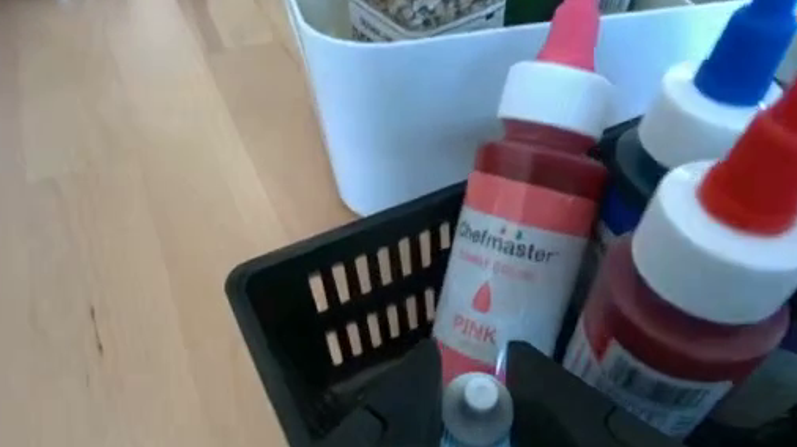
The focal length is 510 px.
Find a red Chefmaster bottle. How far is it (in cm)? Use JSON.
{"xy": [536, 180], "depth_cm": 12.1}
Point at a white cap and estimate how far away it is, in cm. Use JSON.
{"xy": [725, 273], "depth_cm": 8.2}
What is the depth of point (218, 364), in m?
0.17
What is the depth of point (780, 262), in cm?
7.8
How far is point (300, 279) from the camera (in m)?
0.14
